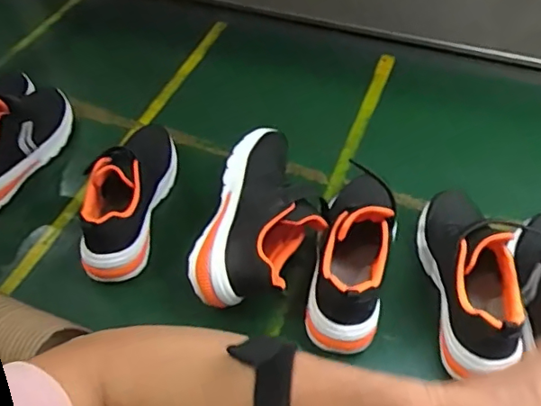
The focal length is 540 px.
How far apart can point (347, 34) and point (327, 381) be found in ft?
2.760

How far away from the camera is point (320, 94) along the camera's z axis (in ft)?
3.368

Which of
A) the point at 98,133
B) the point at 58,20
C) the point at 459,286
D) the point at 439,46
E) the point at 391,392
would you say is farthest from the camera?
the point at 58,20

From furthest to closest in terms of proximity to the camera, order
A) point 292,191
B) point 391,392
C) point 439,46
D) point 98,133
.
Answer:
point 439,46
point 98,133
point 292,191
point 391,392

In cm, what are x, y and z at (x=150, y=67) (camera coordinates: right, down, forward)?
(-23.9, -27.0, 107.4)

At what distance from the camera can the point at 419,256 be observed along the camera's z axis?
2.294 feet

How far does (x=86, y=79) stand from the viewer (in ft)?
3.485

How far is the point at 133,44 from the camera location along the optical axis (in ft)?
3.589

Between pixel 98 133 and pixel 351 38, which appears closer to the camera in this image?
pixel 98 133

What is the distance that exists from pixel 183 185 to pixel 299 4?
53.5 centimetres

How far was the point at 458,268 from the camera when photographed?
583mm

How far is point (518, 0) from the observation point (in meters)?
1.067

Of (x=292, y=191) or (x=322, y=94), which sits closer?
(x=292, y=191)

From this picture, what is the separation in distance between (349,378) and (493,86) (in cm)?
79.4

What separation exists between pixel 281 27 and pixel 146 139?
0.399 m

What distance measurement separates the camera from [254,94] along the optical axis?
1.030m

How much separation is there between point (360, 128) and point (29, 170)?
1.706 ft

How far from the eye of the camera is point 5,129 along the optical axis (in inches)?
30.08

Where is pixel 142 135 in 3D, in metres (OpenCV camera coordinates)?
(-0.194, -0.103, 0.815)

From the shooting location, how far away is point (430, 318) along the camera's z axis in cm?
65.1

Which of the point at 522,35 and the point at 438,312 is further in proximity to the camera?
the point at 522,35

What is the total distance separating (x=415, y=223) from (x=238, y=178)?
246mm

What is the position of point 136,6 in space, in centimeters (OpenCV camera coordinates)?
(-28.0, -41.0, 112.3)
